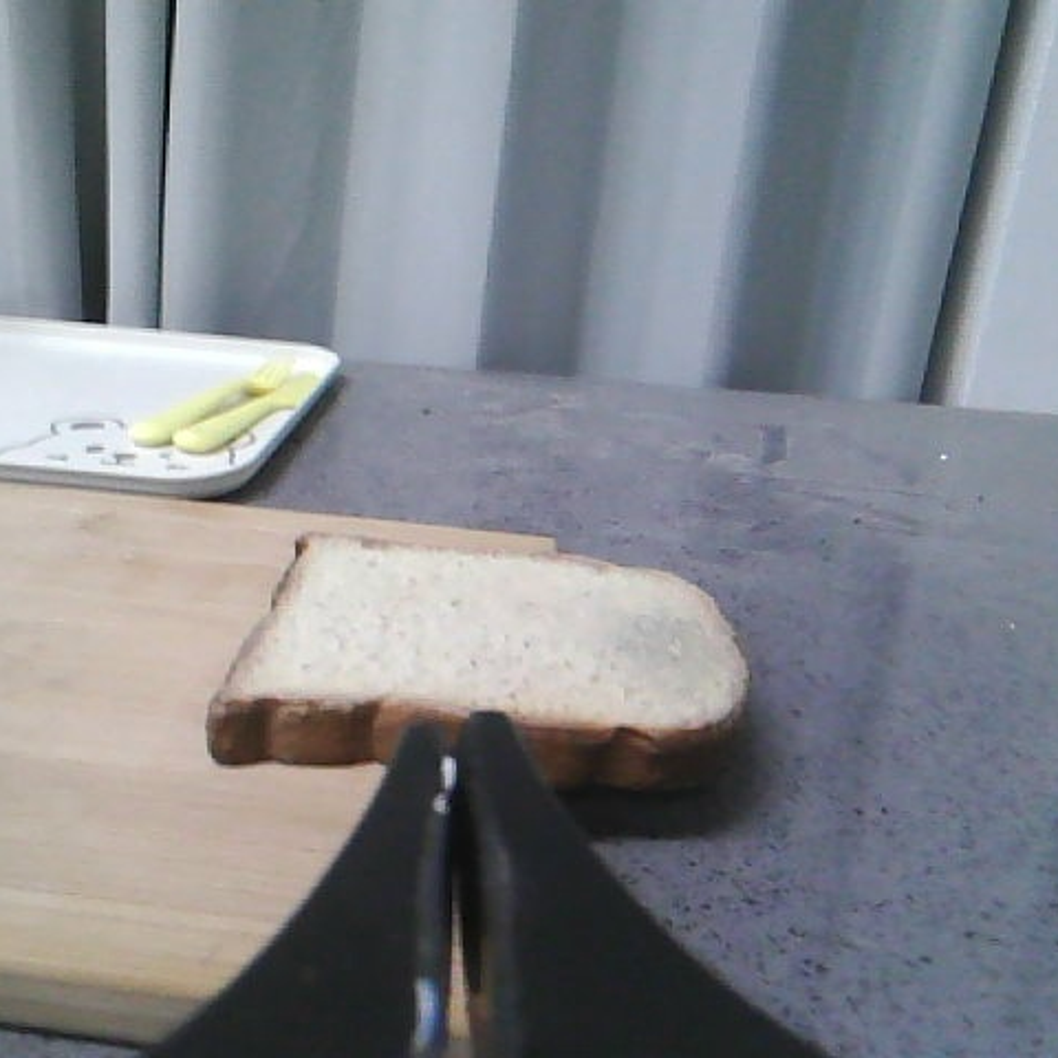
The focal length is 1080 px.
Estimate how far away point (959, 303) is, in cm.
72.4
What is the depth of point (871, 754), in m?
0.32
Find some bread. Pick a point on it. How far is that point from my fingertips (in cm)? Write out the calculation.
Where the fingertips would meet: at (472, 801), depth: about 11.7 cm
Bread: at (486, 653), depth: about 30.2 cm
Ahead = object depth - fingertip depth = 30.2 - 11.7 = 18.5 cm
Right of the fingertips: about 0.8 cm
Down from the fingertips: about 1.0 cm
Straight-line distance = sqrt(ahead^2 + right^2 + down^2) = sqrt(18.5^2 + 0.8^2 + 1.0^2) = 18.5 cm
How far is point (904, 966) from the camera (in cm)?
24.3
